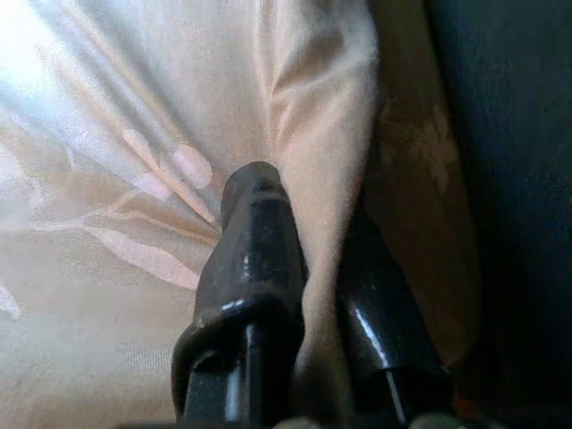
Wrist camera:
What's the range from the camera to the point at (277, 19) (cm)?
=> 8.5 cm
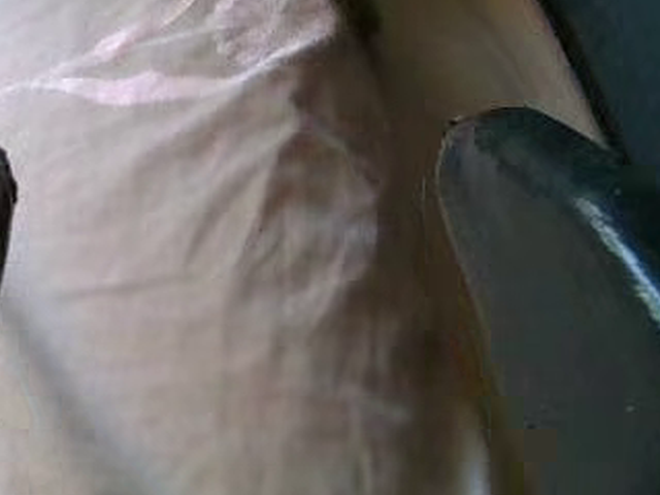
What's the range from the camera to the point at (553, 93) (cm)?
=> 48.3 cm
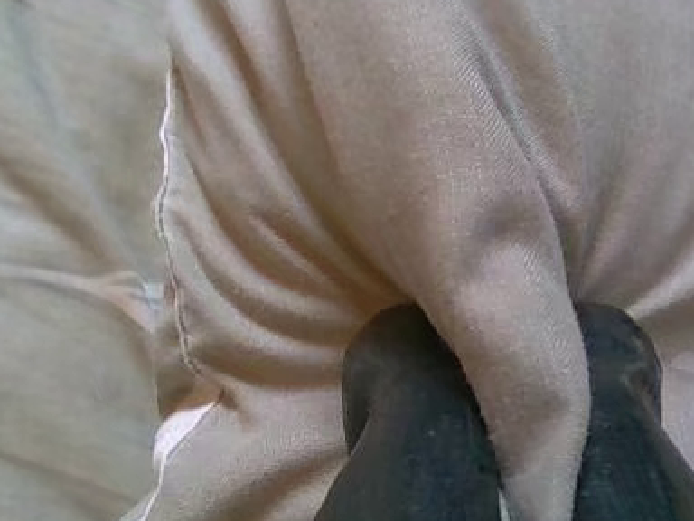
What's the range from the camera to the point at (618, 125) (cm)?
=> 9.1 cm
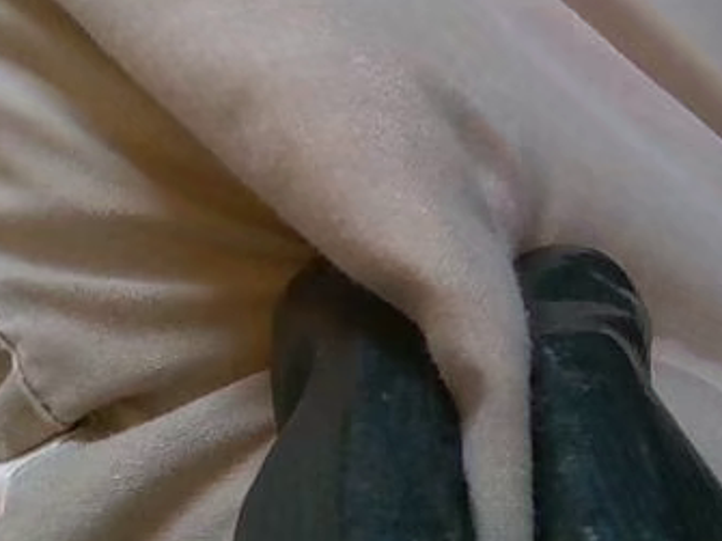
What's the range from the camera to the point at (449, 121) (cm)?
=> 8.6 cm
